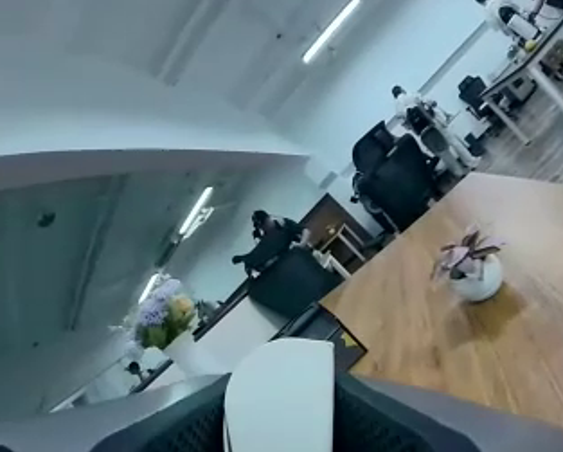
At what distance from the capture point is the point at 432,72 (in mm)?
4062

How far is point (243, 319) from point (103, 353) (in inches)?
244.96

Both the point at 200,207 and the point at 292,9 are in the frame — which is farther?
the point at 200,207

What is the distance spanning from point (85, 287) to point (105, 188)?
98.86 inches

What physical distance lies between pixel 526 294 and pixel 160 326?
60.6 cm

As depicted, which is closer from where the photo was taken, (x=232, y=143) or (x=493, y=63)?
(x=232, y=143)

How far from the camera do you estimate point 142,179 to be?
12.615 ft

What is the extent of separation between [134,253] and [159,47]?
12.921 feet

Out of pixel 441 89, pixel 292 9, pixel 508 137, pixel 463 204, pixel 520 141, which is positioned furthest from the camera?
pixel 441 89

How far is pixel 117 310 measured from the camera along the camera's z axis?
5809mm

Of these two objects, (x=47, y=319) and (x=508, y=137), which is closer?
(x=508, y=137)

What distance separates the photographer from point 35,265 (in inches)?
126.26

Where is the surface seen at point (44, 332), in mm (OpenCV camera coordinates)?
(-4902, 2124, 4324)

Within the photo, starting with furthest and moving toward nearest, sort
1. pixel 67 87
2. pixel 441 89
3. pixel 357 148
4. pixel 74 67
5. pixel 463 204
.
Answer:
pixel 441 89 > pixel 74 67 > pixel 67 87 > pixel 357 148 > pixel 463 204

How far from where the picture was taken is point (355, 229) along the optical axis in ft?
16.751

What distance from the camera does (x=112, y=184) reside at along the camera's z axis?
3421mm

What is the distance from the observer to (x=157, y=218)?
16.230 feet

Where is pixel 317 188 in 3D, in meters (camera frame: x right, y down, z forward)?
(0.701, -0.742, 5.259)

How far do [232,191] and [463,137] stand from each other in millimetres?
4661

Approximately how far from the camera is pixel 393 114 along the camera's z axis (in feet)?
14.628

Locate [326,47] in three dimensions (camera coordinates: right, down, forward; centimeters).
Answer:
(81.8, -331.3, 453.3)

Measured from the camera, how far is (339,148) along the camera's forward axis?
493.8cm

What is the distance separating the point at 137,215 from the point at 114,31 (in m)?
2.947
